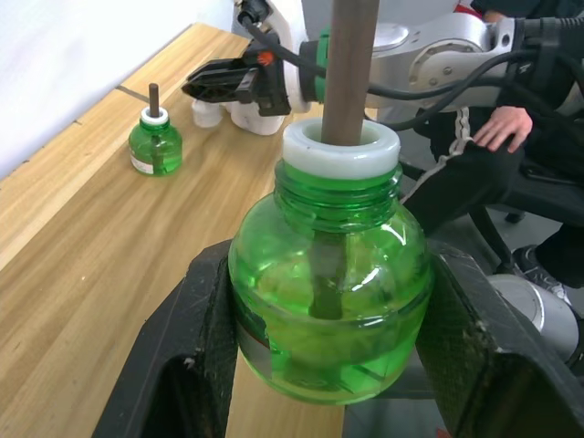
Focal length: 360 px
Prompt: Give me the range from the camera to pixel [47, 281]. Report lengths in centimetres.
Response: 22 centimetres

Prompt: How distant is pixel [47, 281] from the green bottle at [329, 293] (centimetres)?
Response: 22 centimetres

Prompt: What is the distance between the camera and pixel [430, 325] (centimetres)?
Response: 8 centimetres

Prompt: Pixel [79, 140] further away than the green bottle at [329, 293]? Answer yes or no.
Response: Yes

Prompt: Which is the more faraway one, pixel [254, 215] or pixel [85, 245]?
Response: Pixel [85, 245]

